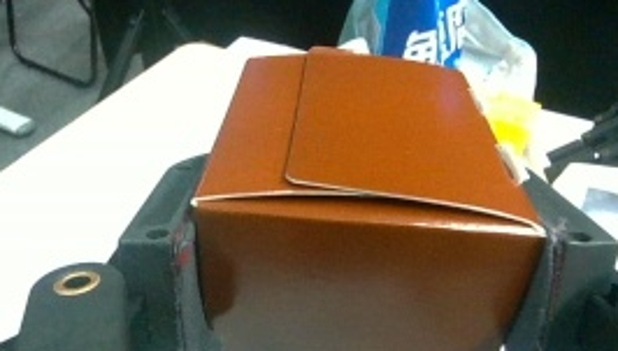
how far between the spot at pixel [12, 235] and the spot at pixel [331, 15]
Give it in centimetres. 117.6
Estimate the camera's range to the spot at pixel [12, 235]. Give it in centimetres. 38.3
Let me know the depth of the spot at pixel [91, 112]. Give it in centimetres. 55.5
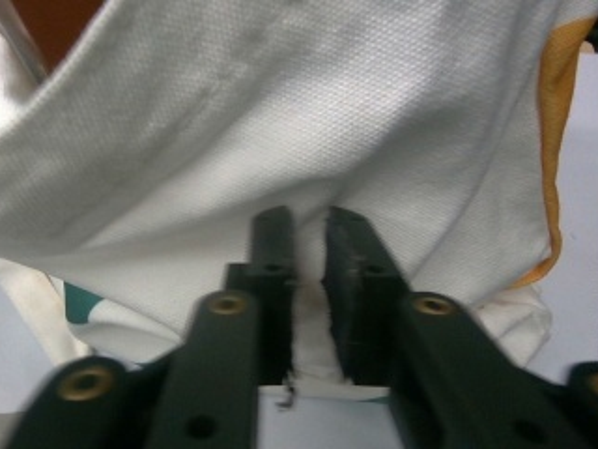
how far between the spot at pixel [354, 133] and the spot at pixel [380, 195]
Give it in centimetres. 2.9
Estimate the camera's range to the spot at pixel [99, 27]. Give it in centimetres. 7.6
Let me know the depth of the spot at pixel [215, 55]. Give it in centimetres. 8.6
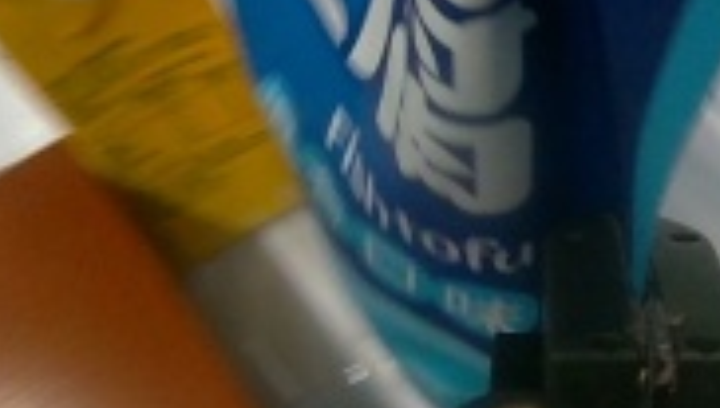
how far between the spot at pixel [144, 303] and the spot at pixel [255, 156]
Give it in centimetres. 6.0
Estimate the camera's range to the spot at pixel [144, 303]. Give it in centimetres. 18.3
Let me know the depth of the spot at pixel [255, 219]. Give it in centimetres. 25.0
